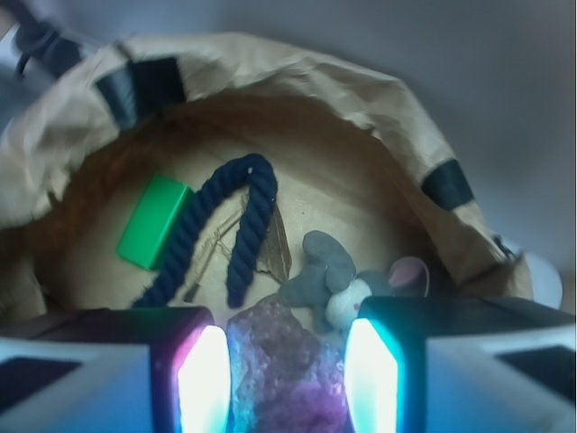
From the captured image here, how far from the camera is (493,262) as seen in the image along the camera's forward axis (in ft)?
0.35

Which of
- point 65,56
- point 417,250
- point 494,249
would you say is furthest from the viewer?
point 65,56

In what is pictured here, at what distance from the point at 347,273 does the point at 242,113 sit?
128 mm

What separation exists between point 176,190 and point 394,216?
0.15 metres

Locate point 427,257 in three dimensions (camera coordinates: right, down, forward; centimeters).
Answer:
(10.8, 2.6, 20.5)

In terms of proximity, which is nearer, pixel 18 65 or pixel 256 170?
pixel 256 170

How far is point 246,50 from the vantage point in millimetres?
140

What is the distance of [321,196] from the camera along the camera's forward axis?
0.718 ft

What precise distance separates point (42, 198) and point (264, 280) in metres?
0.14

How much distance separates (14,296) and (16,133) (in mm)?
78

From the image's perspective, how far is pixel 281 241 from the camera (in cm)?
20.5

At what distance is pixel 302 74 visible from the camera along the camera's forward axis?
14.2cm

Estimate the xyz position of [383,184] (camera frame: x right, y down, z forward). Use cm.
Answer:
(7.5, -2.5, 20.3)

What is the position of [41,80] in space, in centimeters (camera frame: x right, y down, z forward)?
(-21.8, -13.1, 25.6)

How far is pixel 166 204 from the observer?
203 millimetres

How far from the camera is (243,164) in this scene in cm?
19.6

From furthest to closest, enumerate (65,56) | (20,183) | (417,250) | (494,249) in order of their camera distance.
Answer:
(65,56), (417,250), (20,183), (494,249)

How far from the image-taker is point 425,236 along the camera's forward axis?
0.680ft

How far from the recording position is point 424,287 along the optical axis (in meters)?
0.18

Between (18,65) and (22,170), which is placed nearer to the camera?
(22,170)

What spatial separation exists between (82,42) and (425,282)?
34.6cm

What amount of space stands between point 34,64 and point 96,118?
0.22 metres

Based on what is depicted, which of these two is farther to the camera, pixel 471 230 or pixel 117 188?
pixel 117 188
